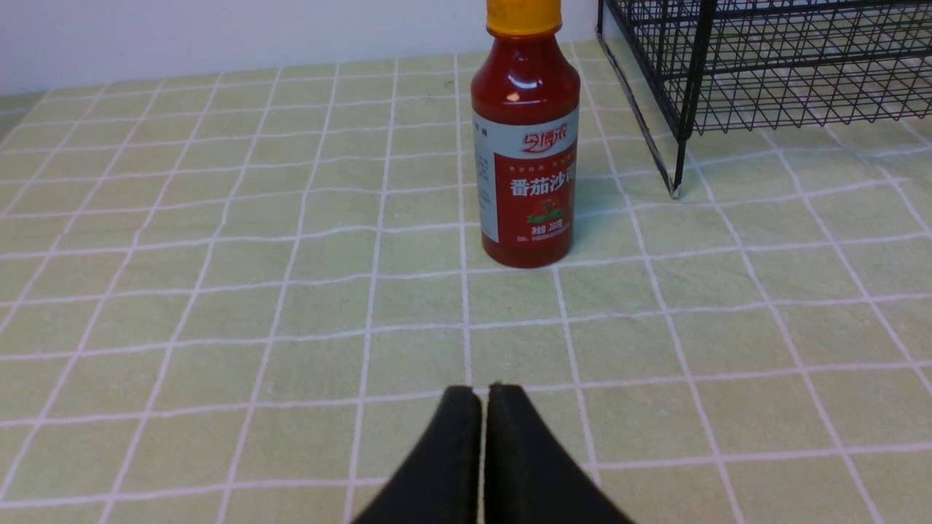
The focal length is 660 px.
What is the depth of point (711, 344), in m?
0.304
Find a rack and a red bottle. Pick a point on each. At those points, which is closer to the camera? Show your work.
Rack: pixel (794, 46), depth ≈ 51.9 cm
Red bottle: pixel (526, 81), depth ≈ 29.0 cm
Comparison: 29.0 < 51.9
Answer: red bottle
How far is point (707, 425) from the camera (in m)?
0.273
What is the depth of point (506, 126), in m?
0.299
